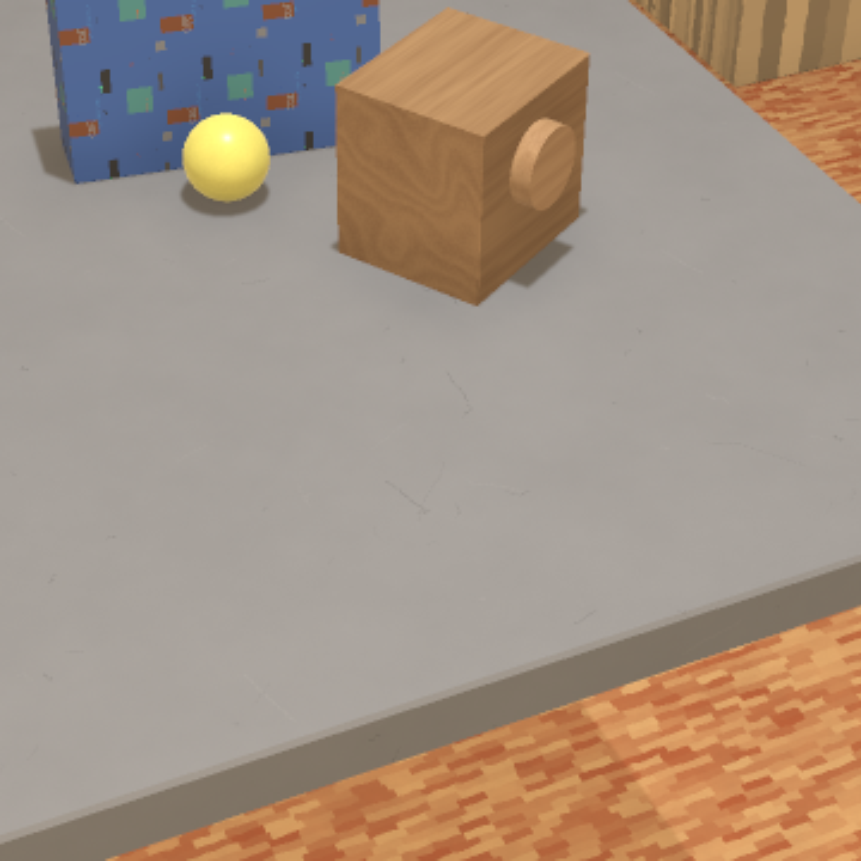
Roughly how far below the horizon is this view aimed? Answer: approximately 39°
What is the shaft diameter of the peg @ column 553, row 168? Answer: approximately 0.041 m
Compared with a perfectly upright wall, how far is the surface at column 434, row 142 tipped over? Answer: approximately 0°
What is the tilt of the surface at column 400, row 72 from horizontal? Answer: approximately 0°
